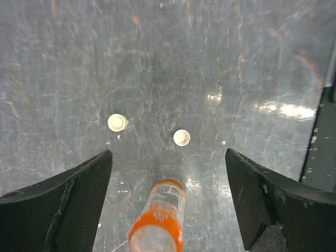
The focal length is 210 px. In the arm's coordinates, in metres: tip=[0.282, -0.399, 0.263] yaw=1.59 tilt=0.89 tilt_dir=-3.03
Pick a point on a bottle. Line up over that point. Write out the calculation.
Bottle: pixel (157, 220)
Spot straight below the gripper: (185, 136)
Gap right in the image ≈ -0.024 m
Gap up in the image ≈ -0.089 m
Image right, in the arm's axes = (cos(yaw), sin(yaw)) = (cos(1.59), sin(1.59)) = (-0.019, 1.000)
Image up, in the arm's axes = (-sin(yaw), cos(yaw)) = (-1.000, -0.019)
Move = gap right * image right + gap up * image up = -0.024 * (-0.019, 1.000) + (-0.089) * (-1.000, -0.019) = (0.089, -0.022) m
Target = tip + move = (0.282, -0.399) + (0.089, -0.022) = (0.371, -0.421) m
Length of the move = sqrt(0.089^2 + (-0.022)^2) = 0.092 m
Lined up already (within 0.02 m)? 0.092 >= 0.02, so no
